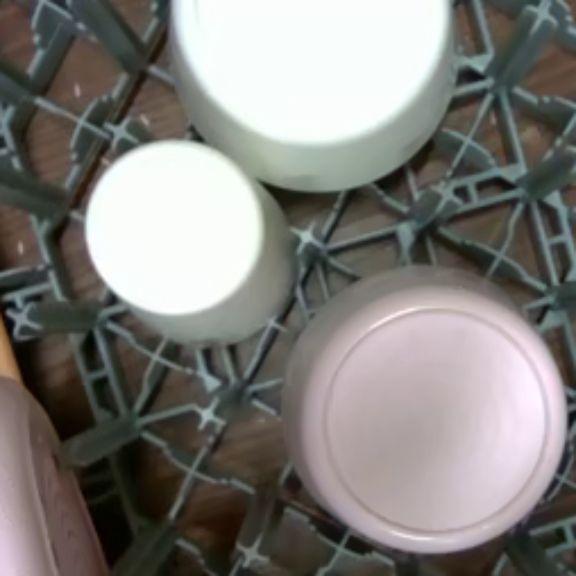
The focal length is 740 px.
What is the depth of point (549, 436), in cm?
26.8
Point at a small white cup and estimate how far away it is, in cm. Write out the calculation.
Position in the image: (309, 28)
Opposite edges: (178, 70), (454, 70)
Span in the image = 454 - 178 = 276 px
Real span ≈ 10.0 cm
Depth = focal length * real span / span in the image = 740 * 10.0 / 276 = 26.8 cm
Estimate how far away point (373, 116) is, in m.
0.26
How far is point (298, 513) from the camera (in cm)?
34.5
